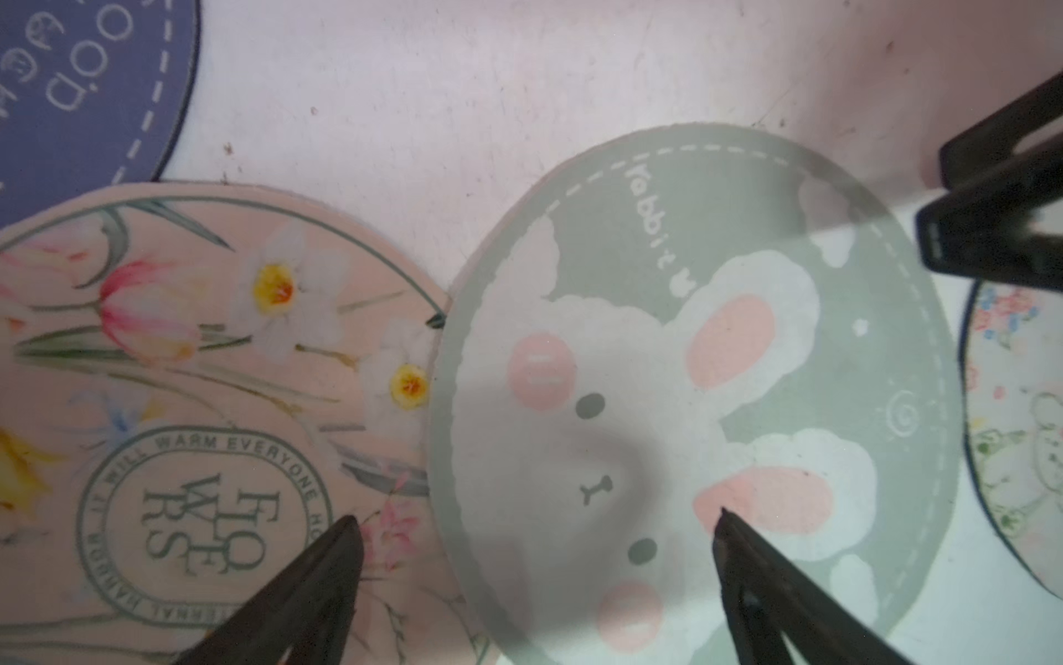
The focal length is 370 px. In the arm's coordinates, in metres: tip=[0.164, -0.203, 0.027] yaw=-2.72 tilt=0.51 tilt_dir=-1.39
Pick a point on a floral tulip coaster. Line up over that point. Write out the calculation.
Floral tulip coaster: at (219, 331)
Spot straight below the gripper: (524, 505)
Gap right in the picture ≈ -0.085 m
Gap up in the picture ≈ 0.049 m
Picture right, in the arm's axes = (cos(yaw), sin(yaw)) = (cos(-2.72), sin(-2.72)) = (-0.912, -0.409)
Picture up, in the arm's axes = (-sin(yaw), cos(yaw)) = (0.409, -0.912)
Move = gap right * picture right + gap up * picture up = -0.085 * (-0.912, -0.409) + 0.049 * (0.409, -0.912) = (0.098, -0.010) m
Goal = tip + move = (0.164, -0.203) + (0.098, -0.010) = (0.262, -0.213) m
Length of the move = sqrt(0.098^2 + (-0.010)^2) = 0.099 m
Already lined up (within 0.02 m)? 0.099 >= 0.02, so no
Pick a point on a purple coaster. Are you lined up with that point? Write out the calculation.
Purple coaster: at (97, 61)
Spot straight below the gripper: (524, 505)
Gap right in the picture ≈ -0.117 m
Gap up in the picture ≈ 0.118 m
Picture right, in the arm's axes = (cos(yaw), sin(yaw)) = (cos(-2.72), sin(-2.72)) = (-0.912, -0.409)
Picture up, in the arm's axes = (-sin(yaw), cos(yaw)) = (0.409, -0.912)
Move = gap right * picture right + gap up * picture up = -0.117 * (-0.912, -0.409) + 0.118 * (0.409, -0.912) = (0.155, -0.060) m
Goal = tip + move = (0.164, -0.203) + (0.155, -0.060) = (0.319, -0.263) m
Length of the move = sqrt(0.155^2 + (-0.060)^2) = 0.166 m
Lined up (within 0.02 m)? 0.166 >= 0.02, so no
